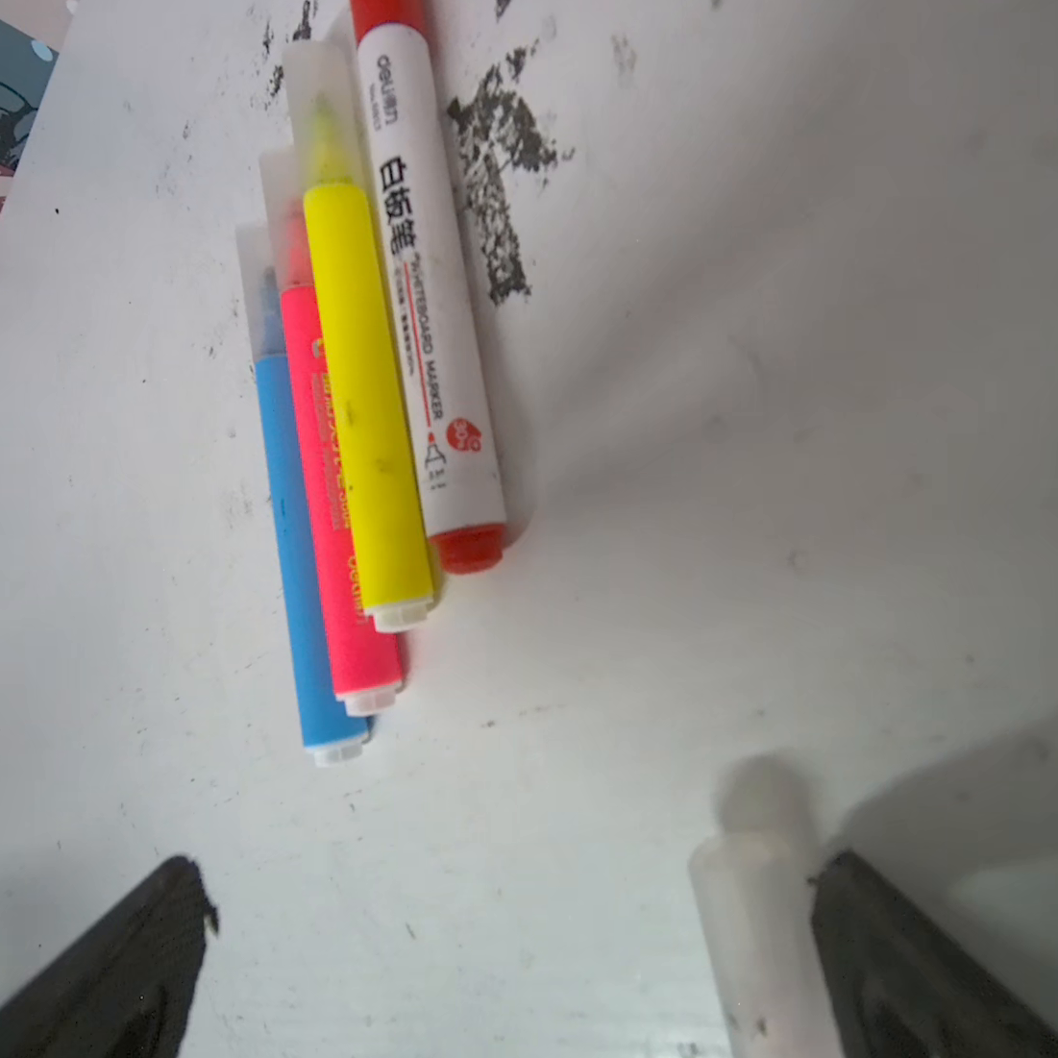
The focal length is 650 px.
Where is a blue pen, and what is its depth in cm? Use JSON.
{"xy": [334, 733], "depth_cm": 15.8}
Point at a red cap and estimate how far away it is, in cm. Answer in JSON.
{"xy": [469, 549], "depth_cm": 12.6}
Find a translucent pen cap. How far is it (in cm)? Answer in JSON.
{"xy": [321, 88], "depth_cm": 16.0}
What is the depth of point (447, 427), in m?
0.126
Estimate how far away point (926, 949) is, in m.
0.073
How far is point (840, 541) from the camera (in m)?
0.095
